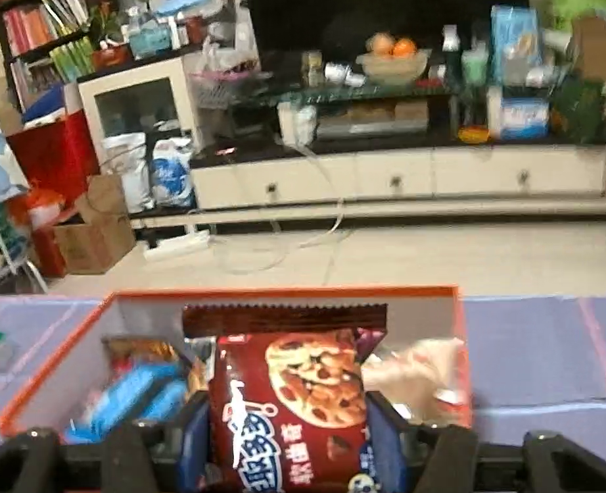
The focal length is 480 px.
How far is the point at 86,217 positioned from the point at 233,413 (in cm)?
161.7

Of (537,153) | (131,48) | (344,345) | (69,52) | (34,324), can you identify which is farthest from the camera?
(69,52)

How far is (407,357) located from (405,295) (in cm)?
7.8

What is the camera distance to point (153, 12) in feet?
6.113

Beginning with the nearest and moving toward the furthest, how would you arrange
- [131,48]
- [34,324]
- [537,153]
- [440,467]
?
1. [440,467]
2. [34,324]
3. [537,153]
4. [131,48]

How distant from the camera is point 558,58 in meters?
1.524

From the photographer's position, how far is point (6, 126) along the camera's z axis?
197.1cm

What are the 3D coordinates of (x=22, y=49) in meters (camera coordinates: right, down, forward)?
(-1.338, -0.983, 1.954)

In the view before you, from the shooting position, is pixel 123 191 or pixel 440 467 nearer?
pixel 440 467

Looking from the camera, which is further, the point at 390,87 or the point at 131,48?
the point at 131,48

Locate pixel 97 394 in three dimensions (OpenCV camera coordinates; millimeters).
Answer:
(-169, 120, 365)

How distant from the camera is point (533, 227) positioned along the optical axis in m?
1.442

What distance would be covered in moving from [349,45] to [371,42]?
0.133m

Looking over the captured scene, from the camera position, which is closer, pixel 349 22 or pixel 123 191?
pixel 349 22

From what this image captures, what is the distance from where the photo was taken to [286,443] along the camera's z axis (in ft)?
0.385

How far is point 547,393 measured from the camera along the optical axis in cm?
34.9

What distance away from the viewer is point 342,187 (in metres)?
1.558

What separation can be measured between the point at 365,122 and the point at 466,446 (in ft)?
5.083

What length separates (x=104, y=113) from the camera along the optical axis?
5.871ft

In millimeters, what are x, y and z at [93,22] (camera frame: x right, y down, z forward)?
(-881, -975, 1802)

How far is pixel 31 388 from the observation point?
0.966 feet

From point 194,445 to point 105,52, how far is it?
189.7 cm

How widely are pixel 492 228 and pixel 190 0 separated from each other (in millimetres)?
1493
